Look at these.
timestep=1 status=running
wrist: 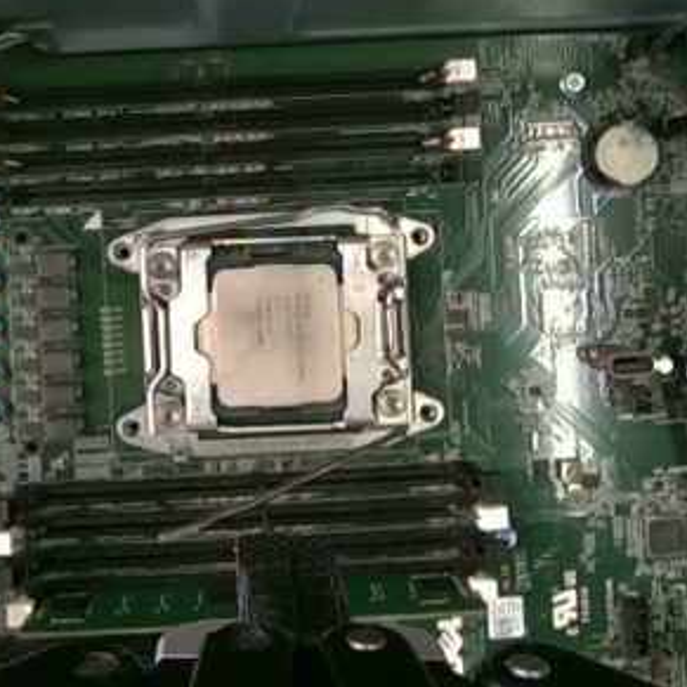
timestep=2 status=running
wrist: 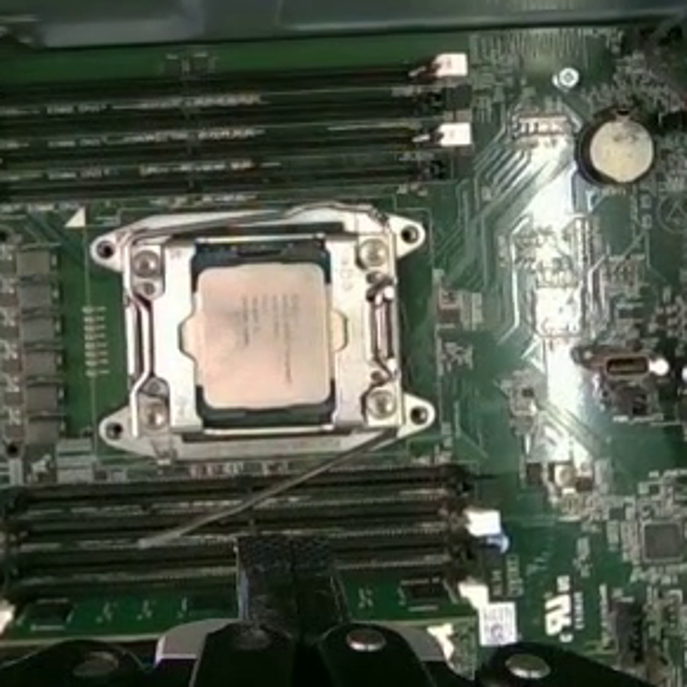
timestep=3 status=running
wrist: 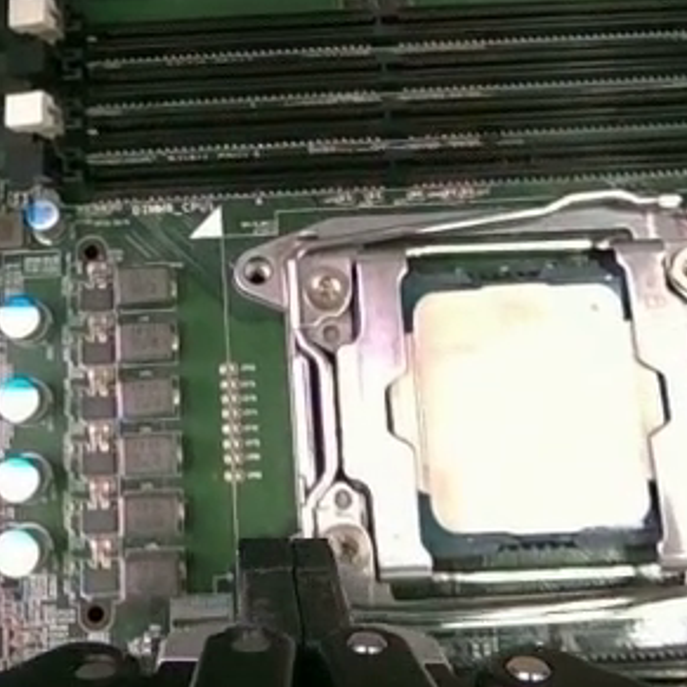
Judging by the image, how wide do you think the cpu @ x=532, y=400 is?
4.4 centimeters
